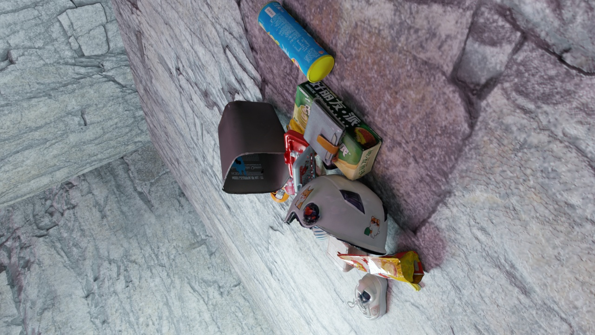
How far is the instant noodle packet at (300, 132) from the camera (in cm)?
116.8
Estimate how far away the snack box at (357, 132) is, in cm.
99.5
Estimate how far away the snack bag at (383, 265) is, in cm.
105.7
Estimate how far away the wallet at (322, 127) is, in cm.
94.9
